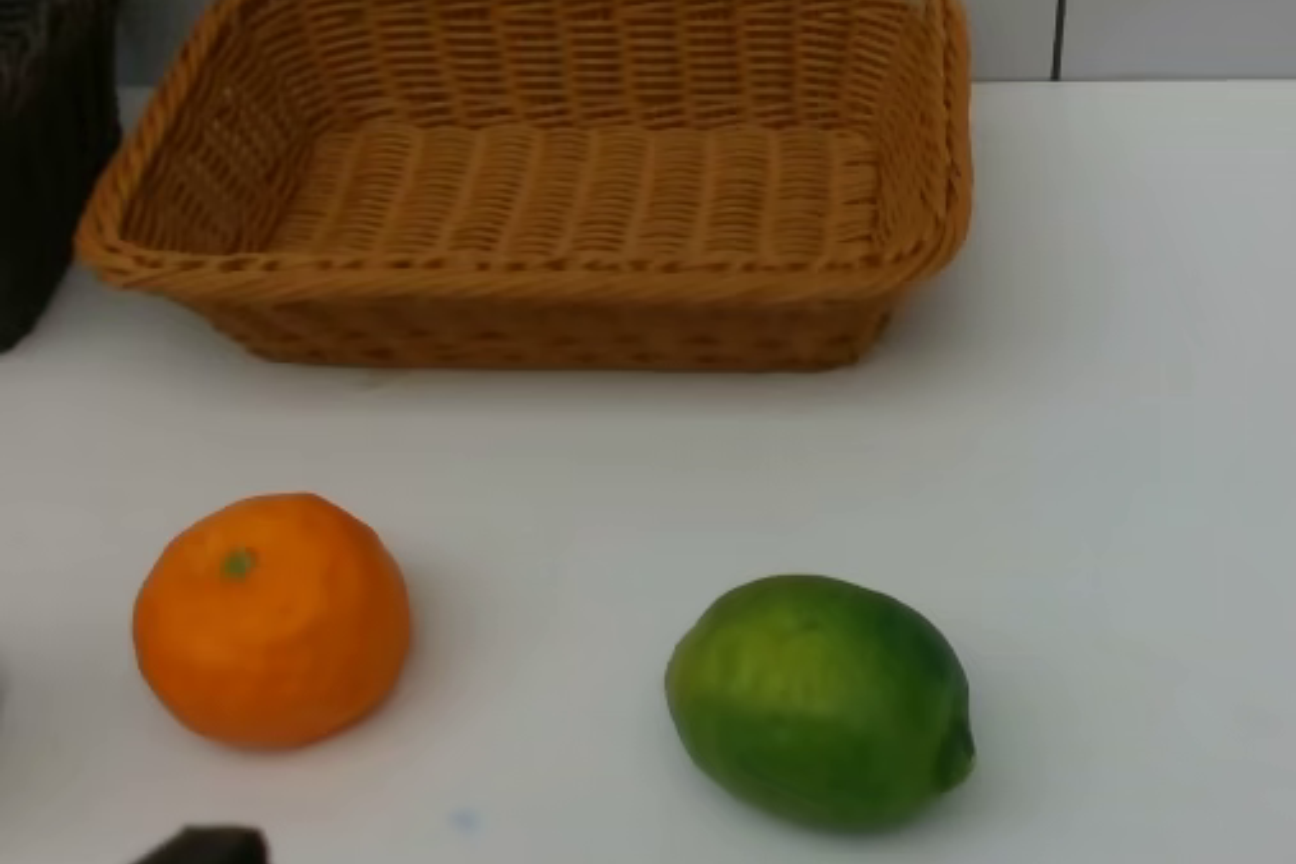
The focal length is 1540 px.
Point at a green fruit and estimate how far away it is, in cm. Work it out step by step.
Location: (814, 691)
Edge pixels: (676, 653), (972, 751)
Apparent size = sqrt((972 - 676)^2 + (751 - 653)^2) = 312 px
Real size ≈ 8.2 cm
Depth = focal length * real size / apparent size = 1540 * 8.2 / 312 = 40.5 cm
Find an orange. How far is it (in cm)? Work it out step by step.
Location: (269, 627)
Edge pixels: (218, 515), (327, 735)
Apparent size = sqrt((327 - 218)^2 + (735 - 515)^2) = 246 px
Real size ≈ 6.9 cm
Depth = focal length * real size / apparent size = 1540 * 6.9 / 246 = 43.2 cm
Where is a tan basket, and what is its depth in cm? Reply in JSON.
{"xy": [446, 164], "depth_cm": 63.3}
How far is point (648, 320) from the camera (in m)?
0.514
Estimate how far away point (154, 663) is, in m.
0.422
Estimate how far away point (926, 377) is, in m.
0.550
